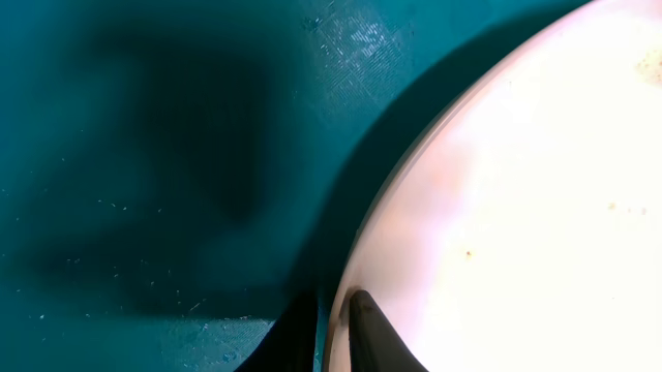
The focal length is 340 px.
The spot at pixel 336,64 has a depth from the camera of 8 centimeters.
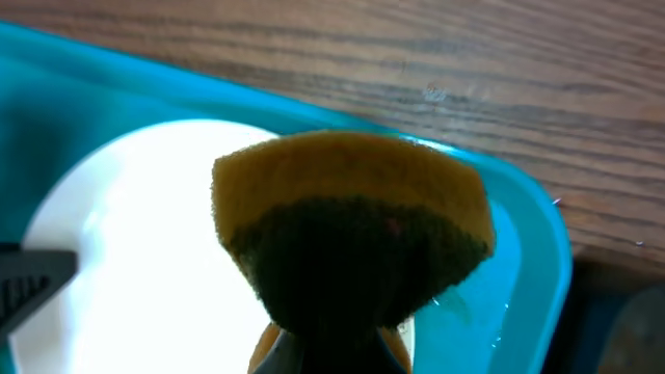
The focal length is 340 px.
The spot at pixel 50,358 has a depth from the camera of 17 centimeters.
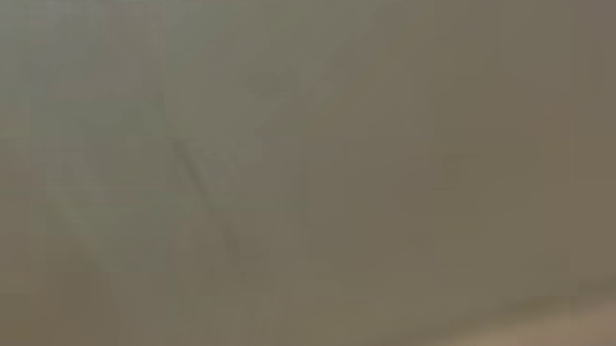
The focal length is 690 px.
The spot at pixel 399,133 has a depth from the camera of 66 centimeters.
